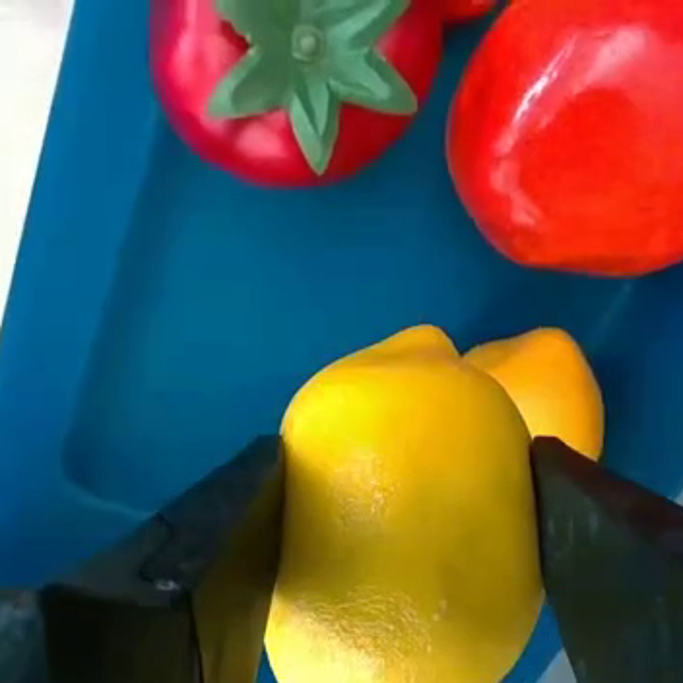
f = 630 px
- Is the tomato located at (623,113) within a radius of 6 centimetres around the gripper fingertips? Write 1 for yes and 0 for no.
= 0
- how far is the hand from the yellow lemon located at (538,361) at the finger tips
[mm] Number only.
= 97
